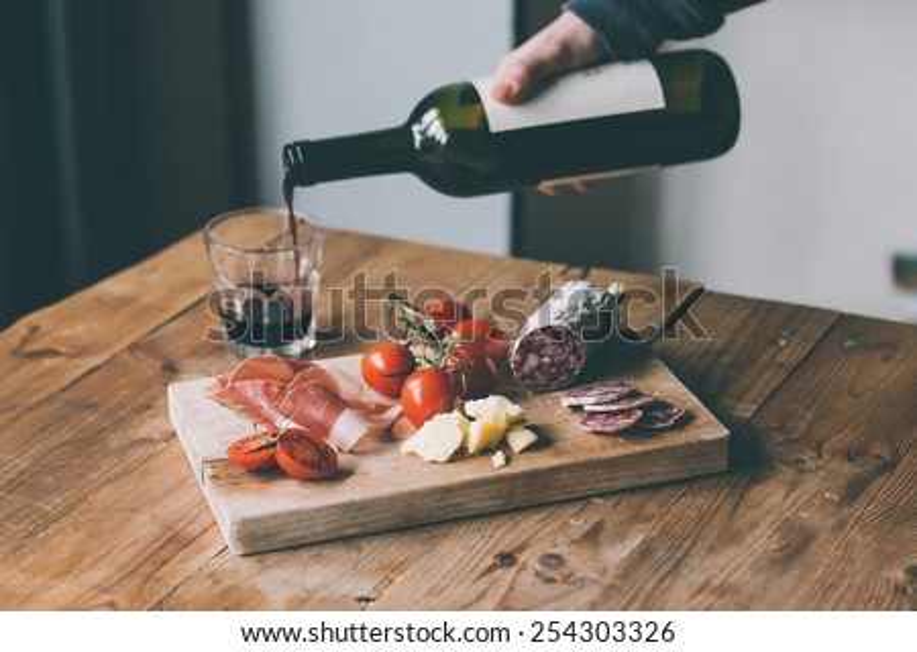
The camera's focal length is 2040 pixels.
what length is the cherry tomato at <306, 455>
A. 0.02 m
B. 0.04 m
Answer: B
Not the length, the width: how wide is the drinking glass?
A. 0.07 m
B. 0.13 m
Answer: A
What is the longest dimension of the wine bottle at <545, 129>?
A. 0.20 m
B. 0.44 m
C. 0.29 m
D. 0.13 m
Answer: C
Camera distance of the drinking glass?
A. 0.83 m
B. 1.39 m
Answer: B
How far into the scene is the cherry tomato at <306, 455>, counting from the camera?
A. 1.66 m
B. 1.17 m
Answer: B
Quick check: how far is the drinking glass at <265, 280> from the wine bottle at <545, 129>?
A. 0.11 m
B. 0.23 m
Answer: B
